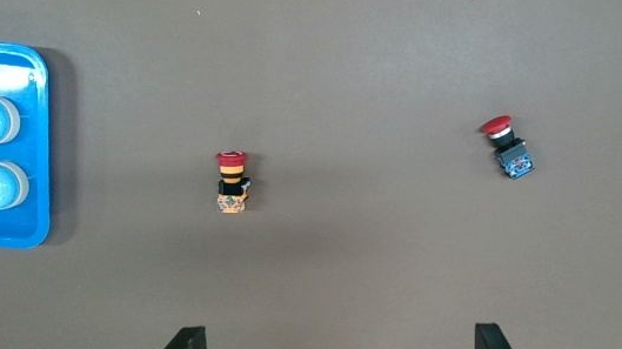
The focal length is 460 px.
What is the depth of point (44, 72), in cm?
55.9
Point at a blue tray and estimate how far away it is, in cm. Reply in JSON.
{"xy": [19, 68], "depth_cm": 58.6}
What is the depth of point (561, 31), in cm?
58.4
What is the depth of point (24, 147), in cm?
60.1
